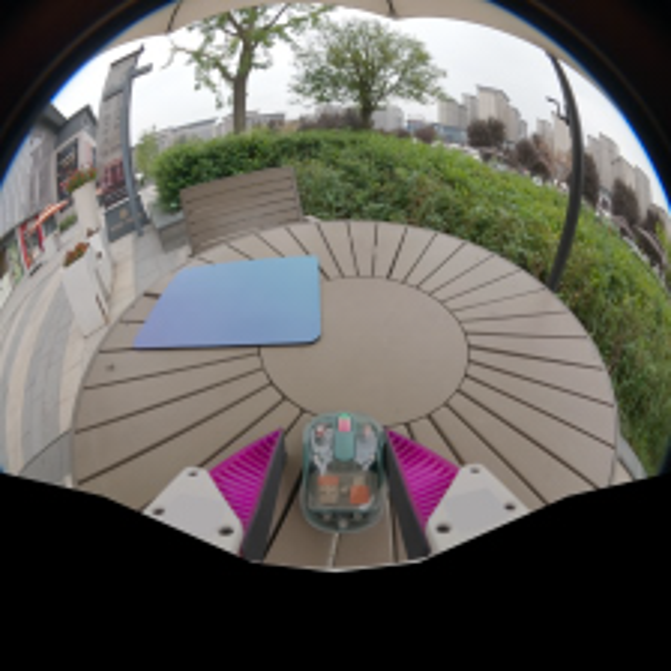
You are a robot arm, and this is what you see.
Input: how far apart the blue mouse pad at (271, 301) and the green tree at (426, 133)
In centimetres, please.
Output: 566.7
